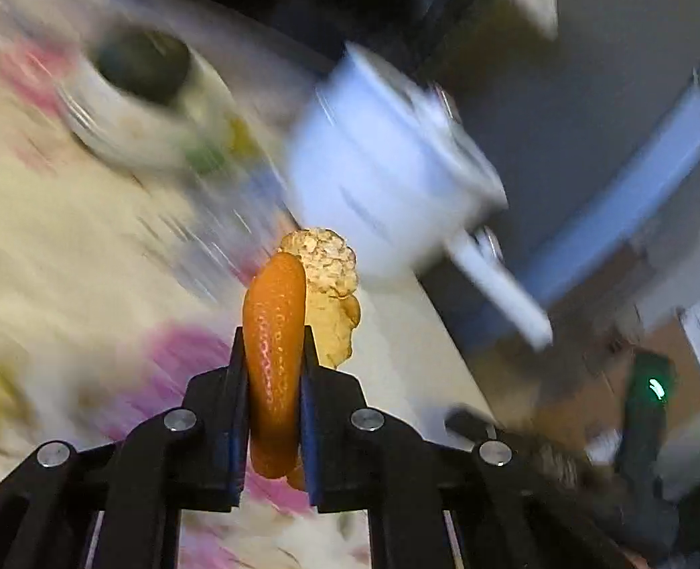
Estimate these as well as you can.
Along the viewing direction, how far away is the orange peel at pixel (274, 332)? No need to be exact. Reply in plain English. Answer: 4 inches from the camera.
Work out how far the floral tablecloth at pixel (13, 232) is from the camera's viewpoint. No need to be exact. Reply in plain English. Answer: Roughly 8 inches.
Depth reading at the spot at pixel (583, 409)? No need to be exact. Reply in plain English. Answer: Maybe 45 inches.
